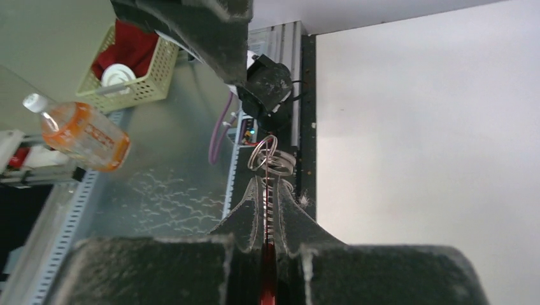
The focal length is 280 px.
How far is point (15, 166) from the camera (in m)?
0.714
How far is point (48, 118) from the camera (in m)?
0.493
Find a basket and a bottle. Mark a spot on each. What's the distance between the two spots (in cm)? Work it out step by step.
Basket: at (149, 87), depth ≈ 64.5 cm
Bottle: at (81, 133), depth ≈ 51.5 cm
Offset across the image ≈ 13.8 cm
Depth offset = 64.5 - 51.5 = 13.0 cm
Total distance = sqrt(offset across the image^2 + depth offset^2) = sqrt(13.8^2 + 13.0^2) = 19.0 cm
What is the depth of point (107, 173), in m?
0.616
